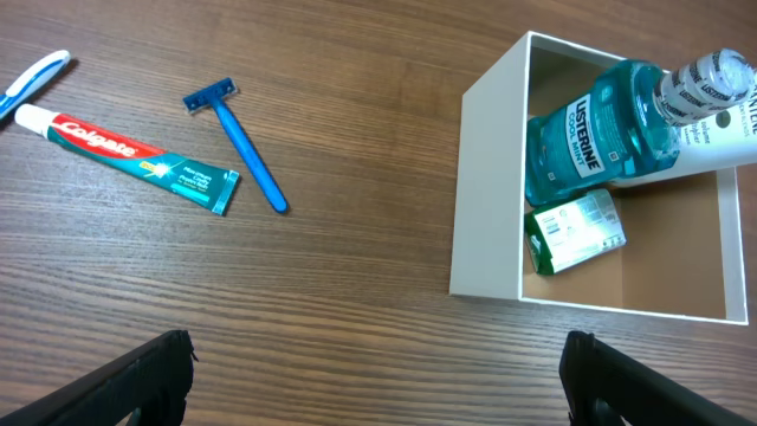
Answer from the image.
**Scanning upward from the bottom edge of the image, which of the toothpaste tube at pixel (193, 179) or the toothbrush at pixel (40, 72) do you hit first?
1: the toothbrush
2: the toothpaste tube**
2

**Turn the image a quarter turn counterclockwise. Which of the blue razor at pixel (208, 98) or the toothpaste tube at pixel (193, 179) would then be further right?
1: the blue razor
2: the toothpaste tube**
2

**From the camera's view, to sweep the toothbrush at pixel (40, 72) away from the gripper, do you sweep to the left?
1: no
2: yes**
2

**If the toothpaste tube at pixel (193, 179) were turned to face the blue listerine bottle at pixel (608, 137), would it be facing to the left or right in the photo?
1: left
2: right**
2

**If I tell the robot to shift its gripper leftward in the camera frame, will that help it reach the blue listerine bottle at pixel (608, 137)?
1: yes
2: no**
2

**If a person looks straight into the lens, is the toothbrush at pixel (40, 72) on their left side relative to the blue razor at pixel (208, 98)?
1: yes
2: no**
2

